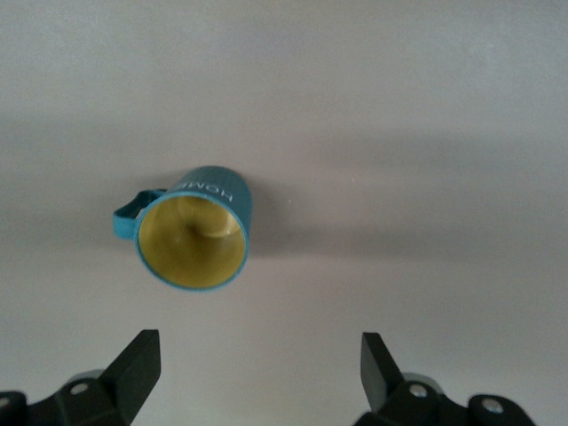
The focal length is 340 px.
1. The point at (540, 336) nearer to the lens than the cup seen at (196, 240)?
no
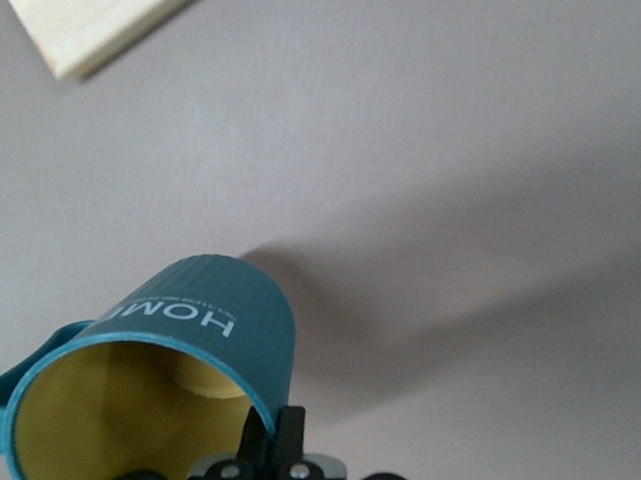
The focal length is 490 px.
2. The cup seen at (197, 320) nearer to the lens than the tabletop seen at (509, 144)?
yes
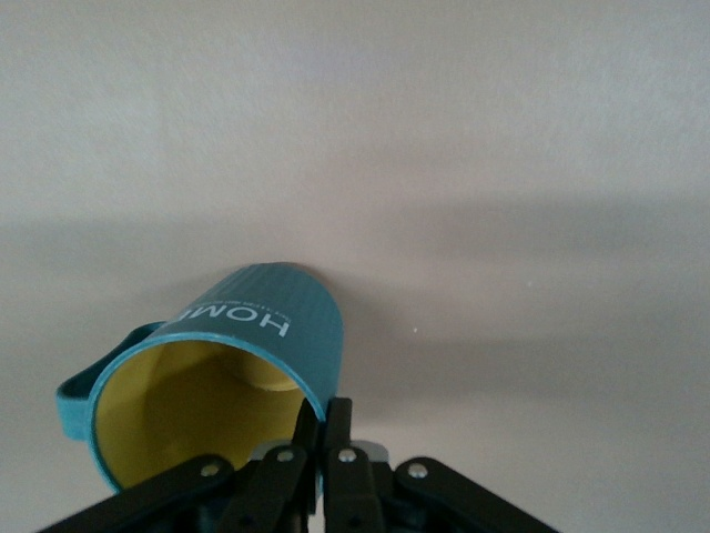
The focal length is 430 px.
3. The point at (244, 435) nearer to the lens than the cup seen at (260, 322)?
no
